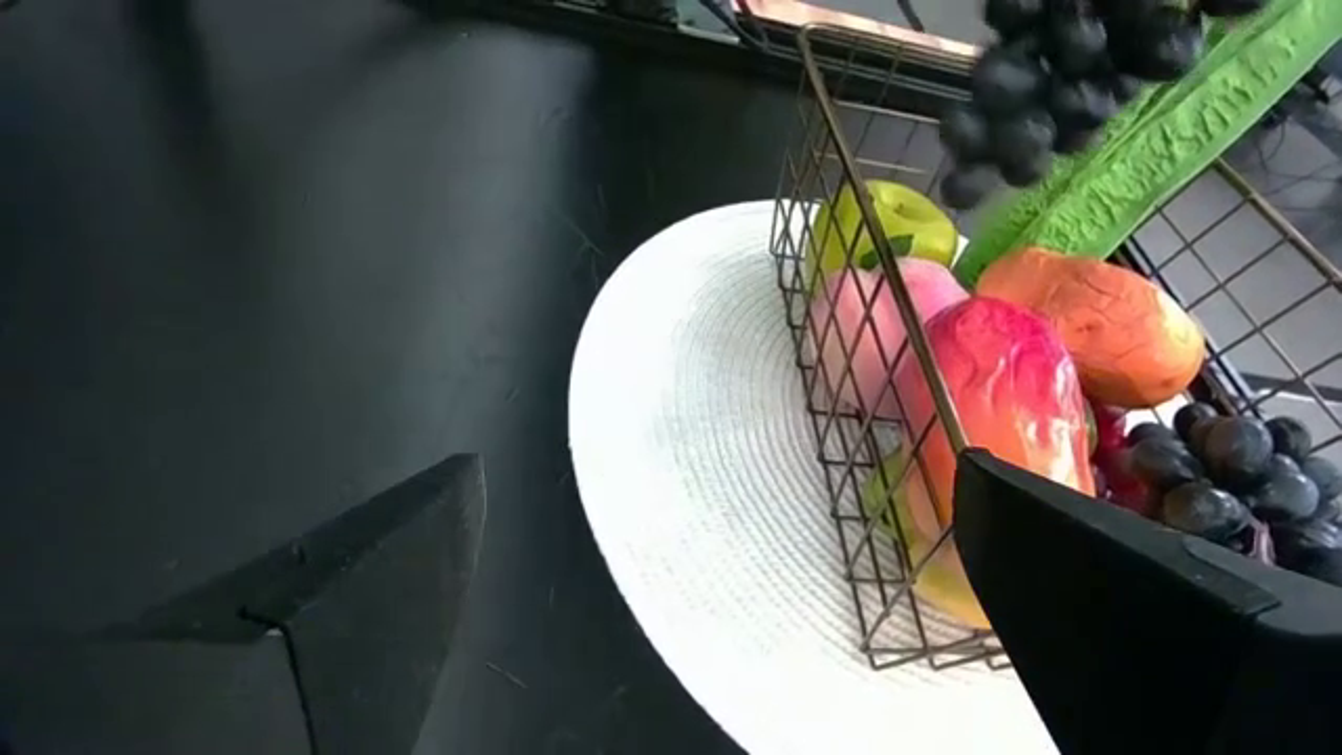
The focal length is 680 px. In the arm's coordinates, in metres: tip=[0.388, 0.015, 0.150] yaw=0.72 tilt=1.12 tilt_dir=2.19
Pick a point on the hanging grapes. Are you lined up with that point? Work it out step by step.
Hanging grapes: pixel (1059, 76)
Going straight down, the gripper lands at: (600, 745)
Gap right in the picture: about 0.122 m
Gap up in the picture: about 0.172 m
Picture right, in the arm's axes = (cos(yaw), sin(yaw)) = (cos(0.72), sin(0.72)) = (0.752, 0.659)
Picture up, in the arm's axes = (-sin(yaw), cos(yaw)) = (-0.659, 0.752)
Move = gap right * picture right + gap up * picture up = 0.122 * (0.752, 0.659) + 0.172 * (-0.659, 0.752) = (-0.022, 0.210) m
Goal = tip + move = (0.388, 0.015) + (-0.022, 0.210) = (0.366, 0.225) m
Distance to move = sqrt((-0.022)^2 + 0.210^2) = 0.211 m
Lined up (within 0.02 m)? 0.211 >= 0.02, so no
